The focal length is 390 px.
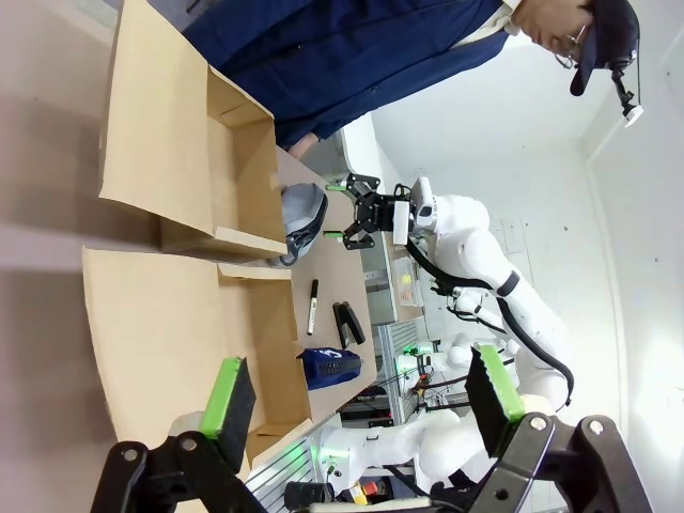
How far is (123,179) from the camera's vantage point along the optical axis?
0.855 feet

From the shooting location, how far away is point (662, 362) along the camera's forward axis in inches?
79.09

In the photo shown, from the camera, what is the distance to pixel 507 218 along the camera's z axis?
318.4 centimetres

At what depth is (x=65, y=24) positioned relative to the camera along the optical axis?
30.1cm

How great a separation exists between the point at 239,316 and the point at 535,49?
253.9cm

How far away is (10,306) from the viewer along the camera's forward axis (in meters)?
0.24

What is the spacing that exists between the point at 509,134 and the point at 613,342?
199.8 centimetres

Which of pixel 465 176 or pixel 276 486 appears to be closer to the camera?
pixel 276 486

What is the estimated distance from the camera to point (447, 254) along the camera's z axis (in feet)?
2.46

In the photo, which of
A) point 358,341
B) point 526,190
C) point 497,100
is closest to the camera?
point 358,341

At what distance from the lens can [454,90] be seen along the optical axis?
2.52 m

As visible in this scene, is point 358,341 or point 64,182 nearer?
point 64,182

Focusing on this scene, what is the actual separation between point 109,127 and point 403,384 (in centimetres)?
207.6

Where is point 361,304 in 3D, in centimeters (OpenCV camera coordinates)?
(5.9, 12.6, 116.6)

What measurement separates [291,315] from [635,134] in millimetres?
2815

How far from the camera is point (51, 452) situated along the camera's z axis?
0.813ft

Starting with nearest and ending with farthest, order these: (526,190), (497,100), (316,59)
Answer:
(316,59) < (497,100) < (526,190)

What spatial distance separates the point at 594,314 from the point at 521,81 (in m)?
1.98

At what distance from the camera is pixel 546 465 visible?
87 mm

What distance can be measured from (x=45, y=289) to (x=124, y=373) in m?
0.13

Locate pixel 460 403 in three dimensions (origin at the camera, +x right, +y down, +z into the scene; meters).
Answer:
(0.865, 1.036, 2.631)

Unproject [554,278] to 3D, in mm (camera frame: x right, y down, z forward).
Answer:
(1806, 138, 2968)
